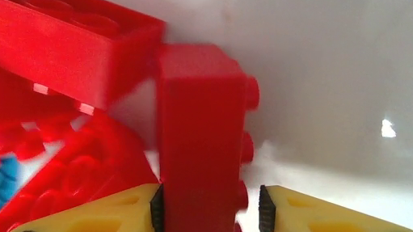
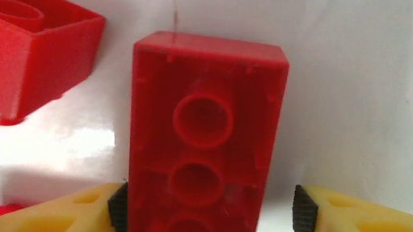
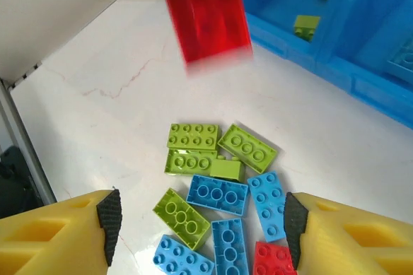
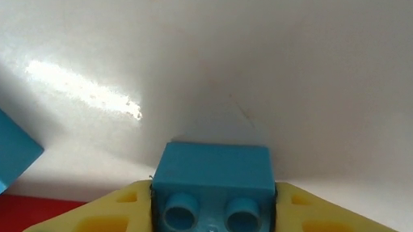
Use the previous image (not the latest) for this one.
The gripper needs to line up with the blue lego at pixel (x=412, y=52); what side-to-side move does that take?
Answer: 0.228 metres to the right.
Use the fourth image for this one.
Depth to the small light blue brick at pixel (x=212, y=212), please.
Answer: Approx. 0.083 metres.
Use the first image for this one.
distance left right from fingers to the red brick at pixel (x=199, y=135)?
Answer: 0.004 metres to the left.
